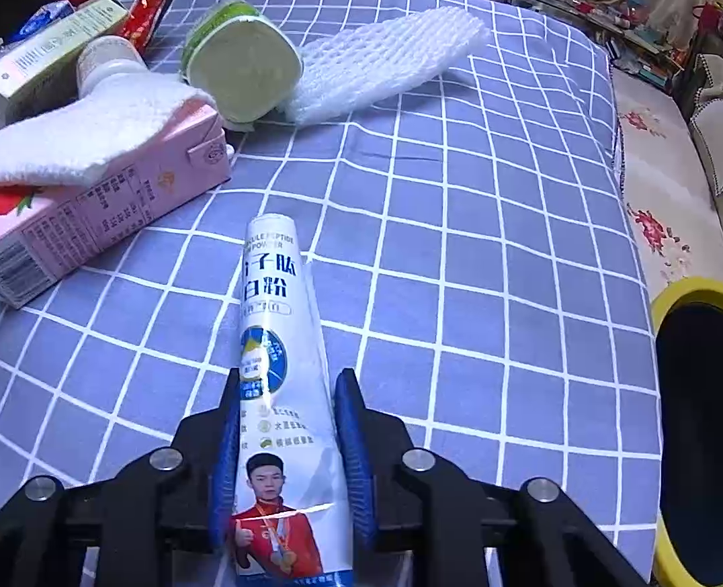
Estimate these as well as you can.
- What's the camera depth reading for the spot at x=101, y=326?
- 0.138m.
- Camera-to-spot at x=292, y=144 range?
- 0.196m.
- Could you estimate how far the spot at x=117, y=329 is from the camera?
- 0.139m.
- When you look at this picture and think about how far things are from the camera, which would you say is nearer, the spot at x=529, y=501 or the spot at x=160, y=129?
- The spot at x=529, y=501.
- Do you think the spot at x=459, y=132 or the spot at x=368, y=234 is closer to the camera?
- The spot at x=368, y=234.
